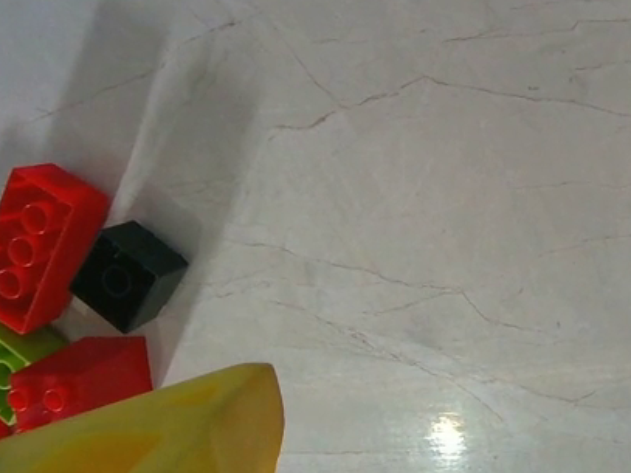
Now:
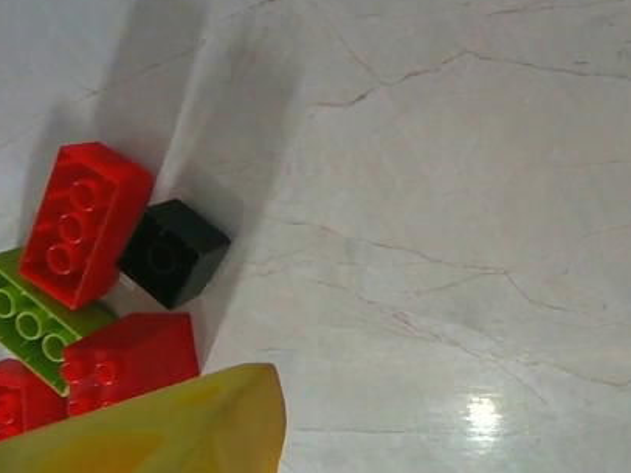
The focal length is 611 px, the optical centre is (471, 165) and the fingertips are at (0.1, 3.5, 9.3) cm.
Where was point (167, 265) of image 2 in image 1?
[122, 288]
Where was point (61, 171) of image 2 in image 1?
[12, 193]
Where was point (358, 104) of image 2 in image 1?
[318, 127]
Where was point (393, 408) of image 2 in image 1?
[351, 429]
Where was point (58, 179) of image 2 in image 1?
[9, 201]
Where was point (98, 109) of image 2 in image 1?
[53, 130]
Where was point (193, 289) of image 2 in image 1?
[148, 312]
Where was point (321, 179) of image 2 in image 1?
[280, 200]
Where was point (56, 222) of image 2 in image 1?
[6, 245]
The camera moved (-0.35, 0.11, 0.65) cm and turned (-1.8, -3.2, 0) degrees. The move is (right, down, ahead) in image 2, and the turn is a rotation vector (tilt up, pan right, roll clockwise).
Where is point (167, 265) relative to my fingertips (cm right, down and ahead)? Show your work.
In image 1: (122, 288)
Lens distortion: small
Corrected for the turn = (122, 288) rotated by (1.8, 3.2, 0) degrees = (168, 265)
Parallax in x = 168 - 167 = 1 px, too small to triangulate
Estimated depth ≈ 24.7 cm
Right of the camera = (x - centre x) · depth / focal length = (167 - 471) · 24.7 / 611 = -12.3 cm
Down from the camera = (y - centre y) · depth / focal length = (265 - 165) · 24.7 / 611 = 4.0 cm
From the fingertips = (right, down, depth) - fingertips = (-12.3, 4.0, 24.7) - (0.1, 3.5, 9.3) = (-12.4, 0.5, 15.4) cm
If I closed now, would that point be between the fingertips? no
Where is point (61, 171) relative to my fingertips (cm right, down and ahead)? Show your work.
In image 1: (12, 193)
Lens distortion: small
Corrected for the turn = (12, 193) rotated by (1.8, 3.2, 0) degrees = (64, 173)
Parallax in x = 64 - 61 = 3 px, too small to triangulate
Estimated depth ≈ 25.1 cm
Right of the camera ≈ -17.1 cm
Down from the camera ≈ 0.3 cm
From the fingertips = (right, down, depth) - fingertips = (-17.1, 0.3, 25.1) - (0.1, 3.5, 9.3) = (-17.2, -3.2, 15.8) cm
If I closed now, would that point be between the fingertips? no
